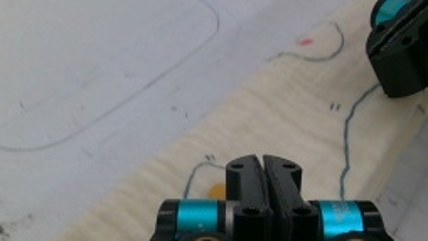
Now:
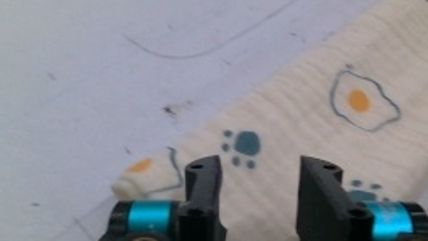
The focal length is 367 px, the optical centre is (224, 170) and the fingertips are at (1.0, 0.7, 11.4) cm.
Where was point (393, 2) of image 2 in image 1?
[270, 70]
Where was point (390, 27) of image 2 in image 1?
[265, 103]
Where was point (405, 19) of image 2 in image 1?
[283, 89]
